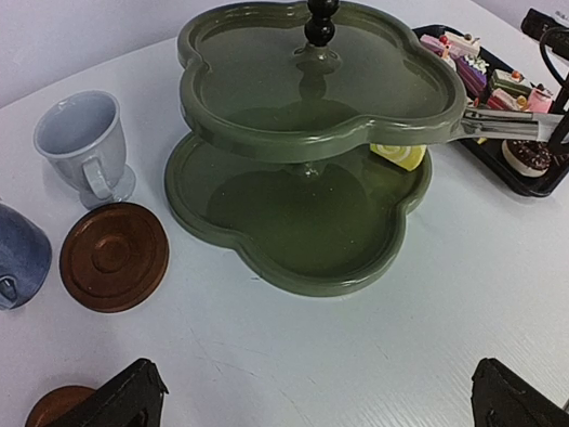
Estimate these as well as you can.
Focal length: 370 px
Does steering the gripper right carry it away from the blue cup at (11, 256)?
A. Yes
B. No
-> A
To reach the pale cup at (87, 149) in this image, which way should the blue cup at (11, 256) go vertically?
A. up
B. down
-> A
Tell me if the fingertips are on the left or right side of the stand at (299, 268) as seen in the image.
A. left
B. right
-> B
To be centred horizontally in the shot, must the pale cup at (87, 149) move to the right or to the left?
A. right
B. left
-> A
